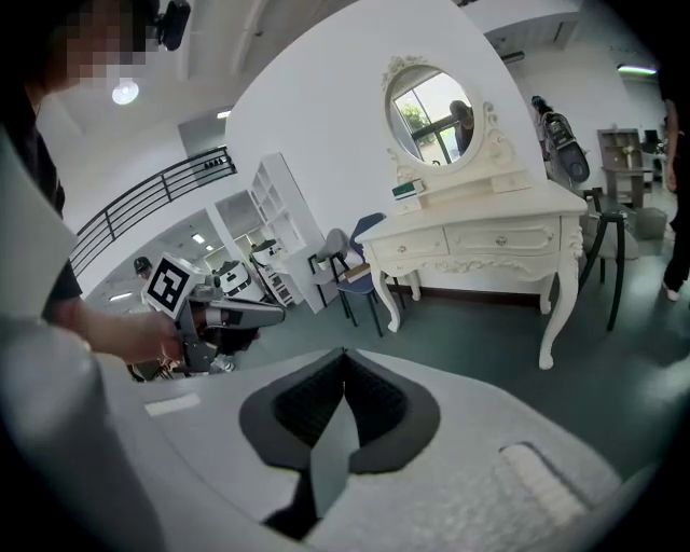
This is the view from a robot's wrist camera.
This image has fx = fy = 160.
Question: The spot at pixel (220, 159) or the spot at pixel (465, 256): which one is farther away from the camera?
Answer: Out of the spot at pixel (220, 159) and the spot at pixel (465, 256), the one further from the camera is the spot at pixel (220, 159).

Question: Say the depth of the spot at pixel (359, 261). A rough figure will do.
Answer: The camera's distance to the spot at pixel (359, 261) comes out to 5 feet.

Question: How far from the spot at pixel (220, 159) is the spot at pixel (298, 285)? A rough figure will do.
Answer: Taking depth into account, the spot at pixel (298, 285) and the spot at pixel (220, 159) are 11 feet apart.

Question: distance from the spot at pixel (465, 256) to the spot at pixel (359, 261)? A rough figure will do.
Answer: Measured point to point, the spot at pixel (465, 256) and the spot at pixel (359, 261) are 4 feet apart.

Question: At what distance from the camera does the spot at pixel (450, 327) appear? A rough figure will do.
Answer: The camera's distance to the spot at pixel (450, 327) comes out to 3 feet.

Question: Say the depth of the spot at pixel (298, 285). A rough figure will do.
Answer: Relative to the camera, the spot at pixel (298, 285) sits at a depth of 6 feet.

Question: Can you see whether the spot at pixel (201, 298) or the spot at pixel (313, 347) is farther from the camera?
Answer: Of the spot at pixel (201, 298) and the spot at pixel (313, 347), the more distant from the viewpoint is the spot at pixel (313, 347).

